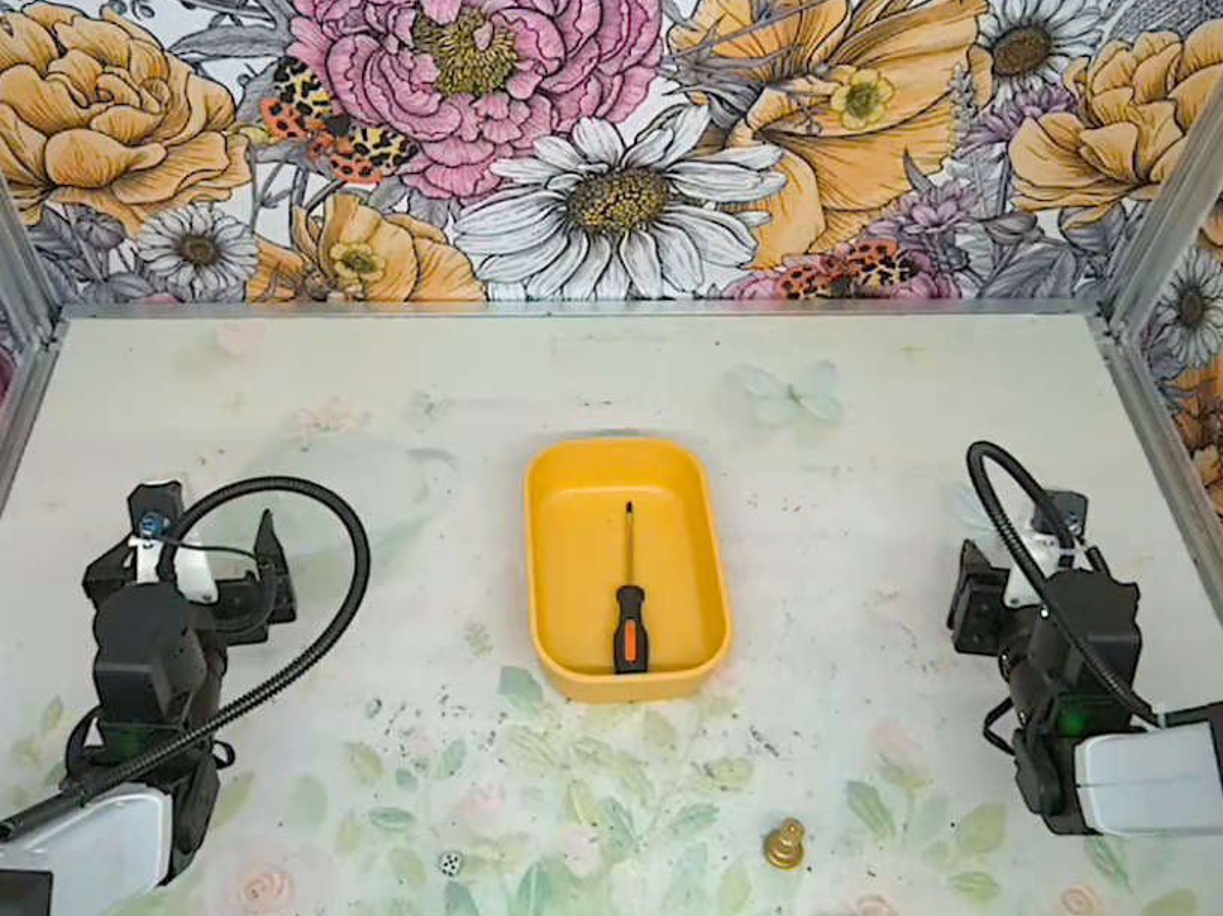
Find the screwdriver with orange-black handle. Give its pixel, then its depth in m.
(631, 655), 0.944 m
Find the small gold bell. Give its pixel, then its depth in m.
(783, 849), 0.850 m
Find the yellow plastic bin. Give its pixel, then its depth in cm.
(577, 526), 105.4 cm
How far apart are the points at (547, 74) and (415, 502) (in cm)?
42.0
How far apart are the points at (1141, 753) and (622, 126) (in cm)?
70.7
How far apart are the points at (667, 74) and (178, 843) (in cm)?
77.0
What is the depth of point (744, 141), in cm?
112.1
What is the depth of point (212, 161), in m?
1.136
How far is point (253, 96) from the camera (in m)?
1.075
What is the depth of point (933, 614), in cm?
100.4
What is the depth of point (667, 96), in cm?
108.3
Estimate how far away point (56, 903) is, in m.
0.483
